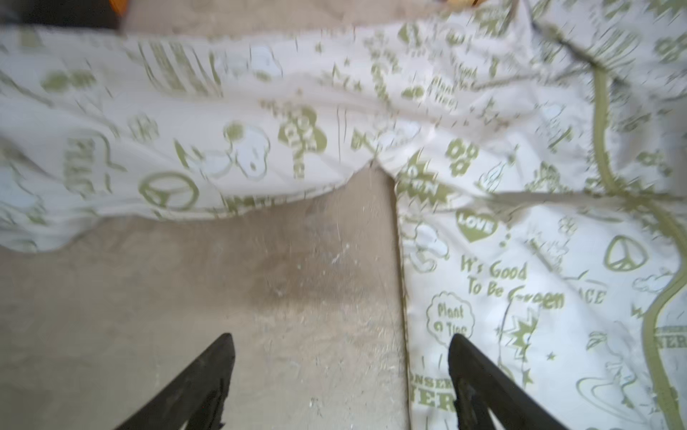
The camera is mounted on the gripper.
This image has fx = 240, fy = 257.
how far between the point at (164, 318) and the point at (57, 99)
1: 214 mm 2: 135 mm 3: 86 mm
Answer: 2
How much distance separates the camera from the point at (519, 250)?
1: 192 mm 2: 896 mm 3: 415 mm
Answer: 1
Need the closer of the point at (164, 318) and the point at (57, 99) to the camera.
1: the point at (164, 318) 2: the point at (57, 99)
Answer: 2
Let me know the depth of the point at (620, 267).
1: 200 mm 2: 959 mm 3: 438 mm
Answer: 1
From this vantage point, how far off is the point at (135, 328)?
1: 56 mm 2: 95 mm 3: 33 mm 4: 162 mm
Answer: 4
distance camera the point at (208, 236)
1: 187 mm 2: 46 mm 3: 93 mm
Answer: 1
If I'm looking through this camera, how far away is the point at (261, 72)?
1: 107 mm 2: 359 mm 3: 196 mm
Answer: 3
